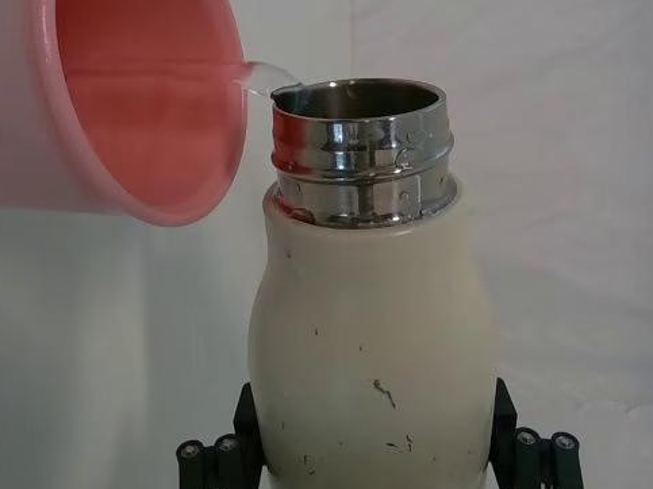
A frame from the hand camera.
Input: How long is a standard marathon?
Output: About 42.2 kilometres
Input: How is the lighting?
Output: Dim and soft
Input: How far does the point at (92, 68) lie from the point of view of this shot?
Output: It's 14.2 centimeters away.
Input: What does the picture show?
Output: Clear liquid is being poured from a pink container into an open bottle with a metal neck, with black gripper fingers on either side of it.
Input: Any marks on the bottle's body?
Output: Yes, it has small dark scratches and chips scattered over its surface.
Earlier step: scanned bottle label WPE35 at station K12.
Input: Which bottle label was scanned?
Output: The scanned bottle label was WPE35.
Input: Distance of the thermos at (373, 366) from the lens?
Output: Maybe 12.2 centimeters.
